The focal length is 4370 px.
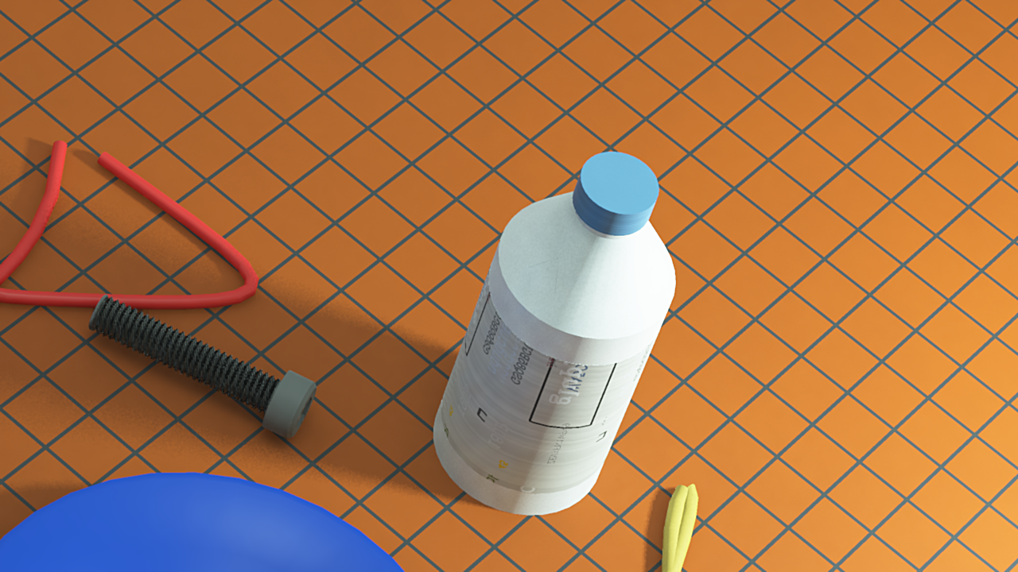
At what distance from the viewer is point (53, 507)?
1650 mm

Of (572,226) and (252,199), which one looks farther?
(252,199)

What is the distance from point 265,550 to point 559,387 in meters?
0.129

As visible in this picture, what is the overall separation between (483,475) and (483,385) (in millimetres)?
47

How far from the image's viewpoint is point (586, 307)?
163.4cm

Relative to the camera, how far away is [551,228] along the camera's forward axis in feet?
5.370

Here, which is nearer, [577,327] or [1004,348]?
[577,327]

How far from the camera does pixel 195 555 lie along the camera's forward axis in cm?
166.6

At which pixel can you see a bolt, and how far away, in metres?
[208,365], 1.714 metres

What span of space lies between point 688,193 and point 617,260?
0.744ft

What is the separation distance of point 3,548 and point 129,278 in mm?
162

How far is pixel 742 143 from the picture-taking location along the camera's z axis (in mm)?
1877

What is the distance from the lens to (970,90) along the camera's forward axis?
1.928 metres

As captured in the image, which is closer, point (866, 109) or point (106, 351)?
point (106, 351)

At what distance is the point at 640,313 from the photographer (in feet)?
5.391

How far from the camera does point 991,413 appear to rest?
181.4cm

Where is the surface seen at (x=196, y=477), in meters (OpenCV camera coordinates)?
(-0.120, 0.074, 1.674)

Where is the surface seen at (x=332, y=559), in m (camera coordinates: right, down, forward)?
(-0.068, 0.105, 1.671)
